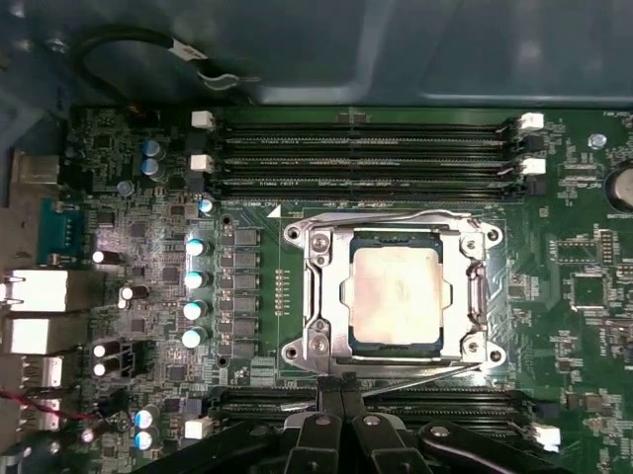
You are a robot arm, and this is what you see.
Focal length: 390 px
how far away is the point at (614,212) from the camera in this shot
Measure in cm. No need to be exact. ~19 centimeters
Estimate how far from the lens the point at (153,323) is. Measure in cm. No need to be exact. ~18 centimeters
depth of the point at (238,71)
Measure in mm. ~170 millimeters
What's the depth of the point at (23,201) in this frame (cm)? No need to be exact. ~17 centimeters
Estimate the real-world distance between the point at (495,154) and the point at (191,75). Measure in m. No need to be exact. ~0.14 meters
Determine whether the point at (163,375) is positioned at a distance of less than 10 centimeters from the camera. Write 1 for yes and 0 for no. 0
